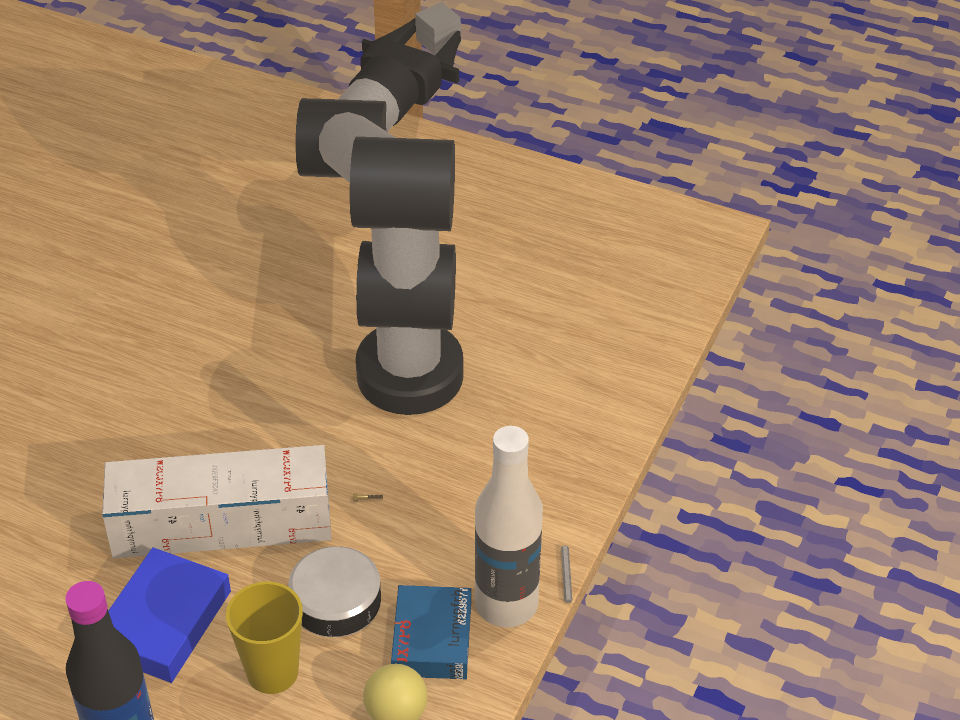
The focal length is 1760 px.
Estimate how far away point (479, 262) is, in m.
1.988
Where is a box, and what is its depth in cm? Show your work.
Location: (216, 501)
Opposite edges: (102, 510), (327, 492)
Size in the image = √((327 - 102)² + (510 - 492)²) = 226 px
Physical size ≈ 21.0 cm
Distance from the camera = focal length × physical size / size in the image = 1760 × 21.0 / 226 = 163.5 cm
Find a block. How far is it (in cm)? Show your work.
Location: (436, 26)
Opposite edges: (418, 41), (451, 10)
Size in the image = √((451 - 418)² + (41 - 10)²) = 45 px
Physical size ≈ 5.5 cm
Distance from the camera = focal length × physical size / size in the image = 1760 × 5.5 / 45 = 215.1 cm
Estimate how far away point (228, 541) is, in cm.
169.5
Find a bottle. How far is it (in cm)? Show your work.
Location: (508, 535)
Opposite edges: (475, 526), (541, 526)
Size in the image = 541 - 475 = 66 px
Physical size ≈ 5.8 cm
Distance from the camera = focal length × physical size / size in the image = 1760 × 5.8 / 66 = 154.7 cm
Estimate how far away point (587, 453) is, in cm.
179.1
